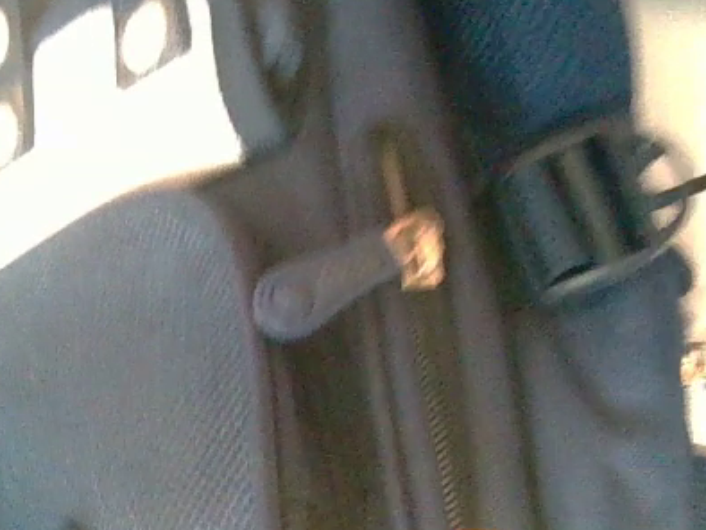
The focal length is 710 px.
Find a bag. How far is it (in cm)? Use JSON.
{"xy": [334, 355], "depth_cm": 13.6}
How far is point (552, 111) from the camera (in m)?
0.16
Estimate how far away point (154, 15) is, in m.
0.18
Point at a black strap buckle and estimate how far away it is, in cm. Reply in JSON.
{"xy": [581, 224], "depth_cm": 15.3}
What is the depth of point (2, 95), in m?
0.21
